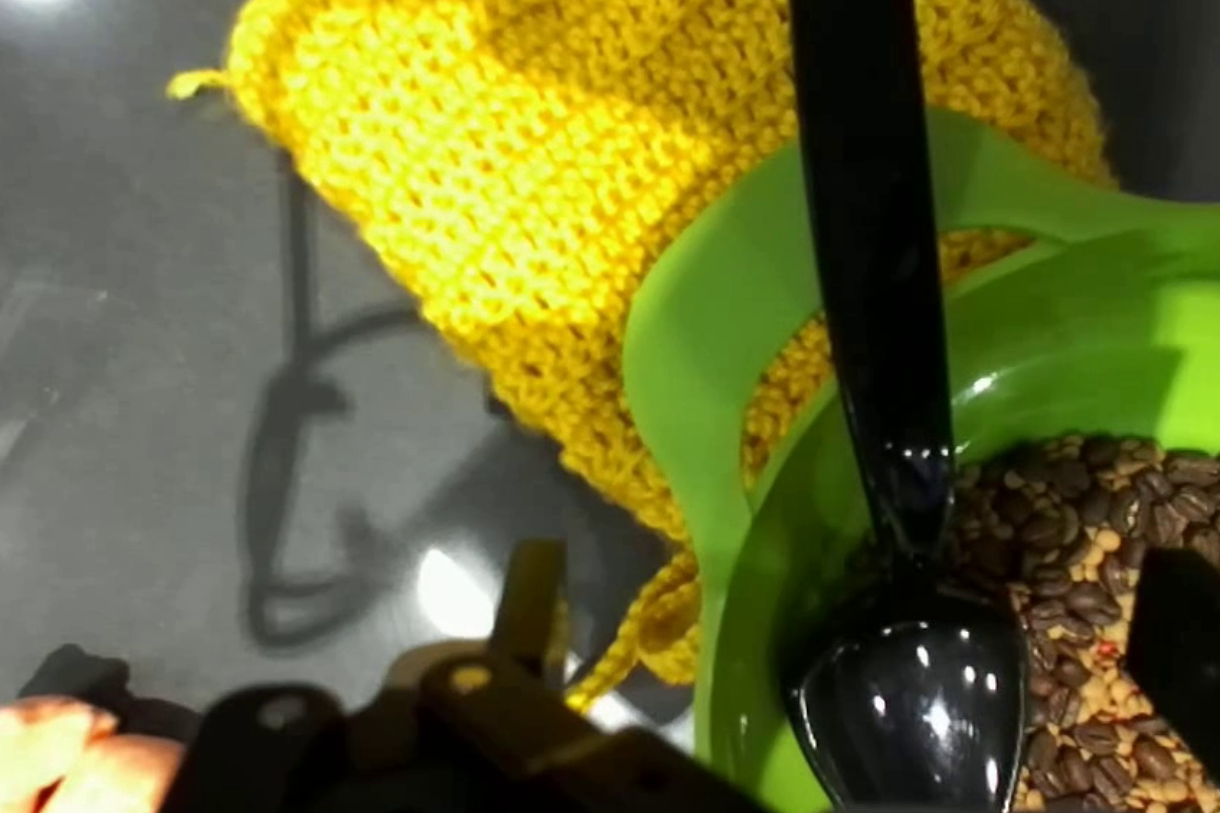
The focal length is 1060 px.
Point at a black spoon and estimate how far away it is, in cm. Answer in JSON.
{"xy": [906, 677], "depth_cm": 23.2}
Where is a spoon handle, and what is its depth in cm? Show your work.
Location: (912, 432)
Edges: (816, 263), (936, 251)
Apparent size = sqrt((936 - 816)^2 + (263 - 251)^2) = 121 px
Actual size ≈ 2.0 cm
Depth = focal length * actual size / apparent size = 1060 * 2.0 / 121 = 17.5 cm
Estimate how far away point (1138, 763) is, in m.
0.266
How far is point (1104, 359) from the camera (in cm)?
23.7
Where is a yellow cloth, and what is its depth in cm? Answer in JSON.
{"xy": [522, 101], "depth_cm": 25.7}
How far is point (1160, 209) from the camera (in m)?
0.184
